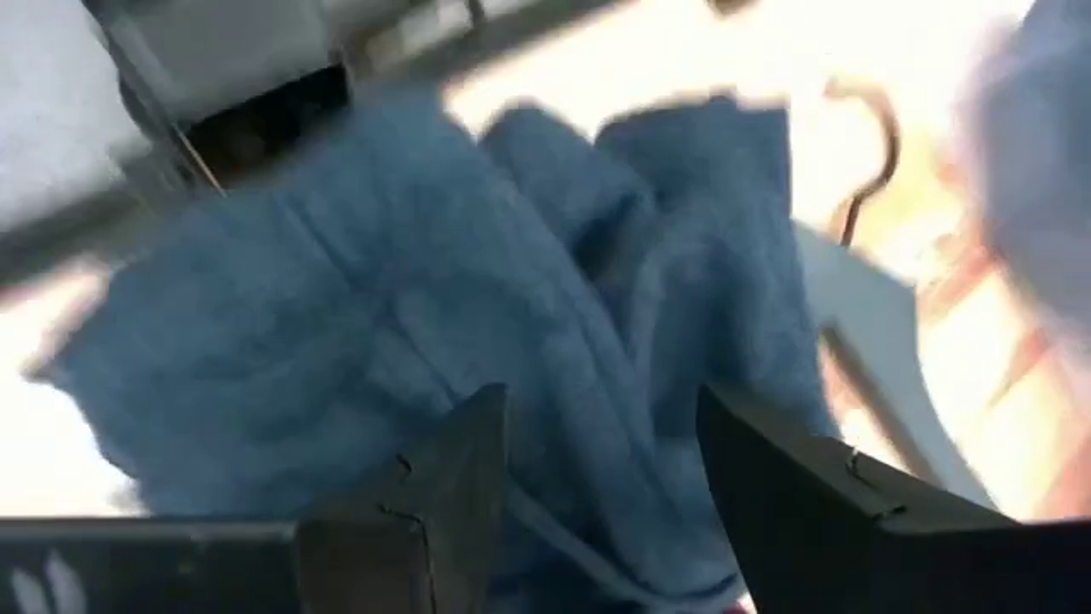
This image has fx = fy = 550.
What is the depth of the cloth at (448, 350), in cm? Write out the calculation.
Real size ≈ 15.5 cm
Edges: (71, 340), (816, 360)
Size in the image = √((816 - 71)² + (360 - 340)²) = 745 px
Depth = focal length × real size / size in the image = 550 × 15.5 / 745 = 11.4 cm
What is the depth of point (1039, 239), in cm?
23.9
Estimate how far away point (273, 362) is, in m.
0.101
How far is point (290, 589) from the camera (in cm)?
3.5
